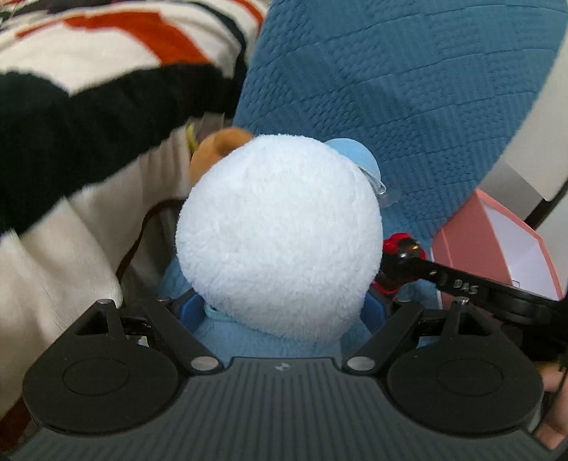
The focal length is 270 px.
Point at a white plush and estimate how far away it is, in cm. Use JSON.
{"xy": [279, 237], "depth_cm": 10.3}
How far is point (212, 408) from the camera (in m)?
0.046
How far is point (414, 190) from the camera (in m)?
0.343
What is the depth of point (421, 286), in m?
0.347
